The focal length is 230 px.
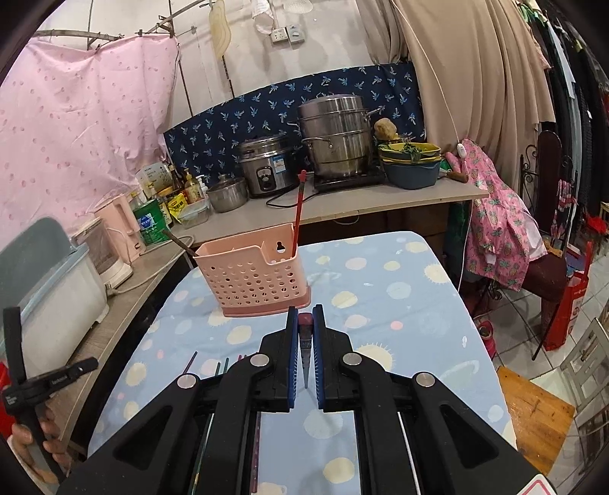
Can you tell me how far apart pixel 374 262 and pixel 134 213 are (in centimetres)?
86.2

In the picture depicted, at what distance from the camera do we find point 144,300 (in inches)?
19.41

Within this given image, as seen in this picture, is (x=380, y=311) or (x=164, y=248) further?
(x=164, y=248)

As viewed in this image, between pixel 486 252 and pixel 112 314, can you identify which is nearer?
pixel 112 314

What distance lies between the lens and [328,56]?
941 millimetres

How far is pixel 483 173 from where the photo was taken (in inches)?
28.91

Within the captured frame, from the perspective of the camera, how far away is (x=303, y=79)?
3.062 feet

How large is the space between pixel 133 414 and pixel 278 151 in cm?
100.4

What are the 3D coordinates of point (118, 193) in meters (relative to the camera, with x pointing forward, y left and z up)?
(0.786, 0.847, 0.280)

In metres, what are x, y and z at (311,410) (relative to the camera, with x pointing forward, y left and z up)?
(0.259, -0.007, -0.201)

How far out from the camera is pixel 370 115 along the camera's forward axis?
0.947 meters

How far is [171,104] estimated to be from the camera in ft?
3.456

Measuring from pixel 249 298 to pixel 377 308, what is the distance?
0.232 meters

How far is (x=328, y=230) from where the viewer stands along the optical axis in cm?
78.9

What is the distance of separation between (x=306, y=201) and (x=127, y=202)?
2.160 feet

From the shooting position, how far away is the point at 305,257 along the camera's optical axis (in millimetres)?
586

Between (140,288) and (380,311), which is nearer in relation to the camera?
(380,311)

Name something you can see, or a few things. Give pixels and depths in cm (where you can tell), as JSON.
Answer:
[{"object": "dark red chopstick", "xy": [305, 352]}, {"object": "pink basket", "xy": [251, 282], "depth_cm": 40.6}, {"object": "tabletop", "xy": [399, 305], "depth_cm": 37.7}]
